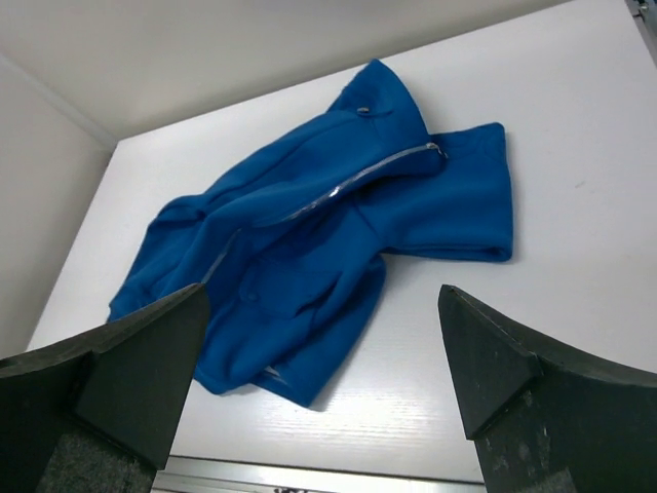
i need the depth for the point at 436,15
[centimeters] 69.9 cm
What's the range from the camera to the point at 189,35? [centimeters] 77.5 cm
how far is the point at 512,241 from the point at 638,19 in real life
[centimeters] 40.9 cm
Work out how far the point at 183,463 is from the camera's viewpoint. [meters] 0.529 m
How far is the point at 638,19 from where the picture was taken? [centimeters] 57.9 cm
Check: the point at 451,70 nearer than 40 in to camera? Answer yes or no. yes
